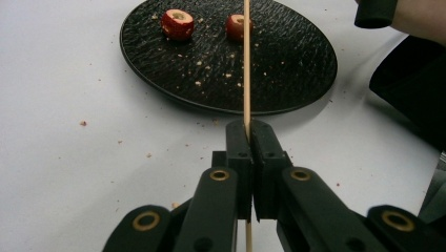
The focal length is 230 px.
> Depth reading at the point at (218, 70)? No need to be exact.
21 cm
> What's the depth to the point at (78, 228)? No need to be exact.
12 cm
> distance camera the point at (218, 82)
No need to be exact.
20 cm
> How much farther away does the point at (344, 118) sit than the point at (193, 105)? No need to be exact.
4 cm
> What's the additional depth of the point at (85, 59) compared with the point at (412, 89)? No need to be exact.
3 cm
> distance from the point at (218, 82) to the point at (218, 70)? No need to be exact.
2 cm
